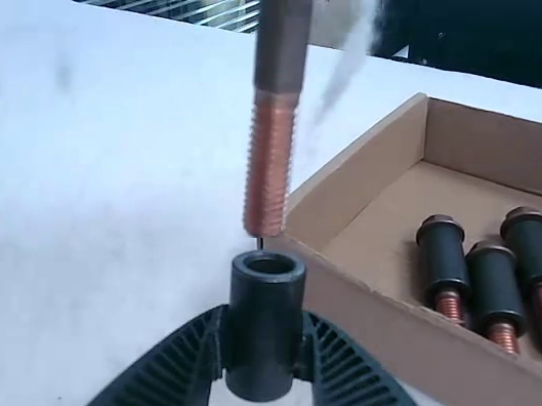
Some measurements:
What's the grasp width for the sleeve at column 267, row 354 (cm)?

2.1

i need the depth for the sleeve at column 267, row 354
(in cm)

12.1

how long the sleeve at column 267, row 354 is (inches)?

1.6

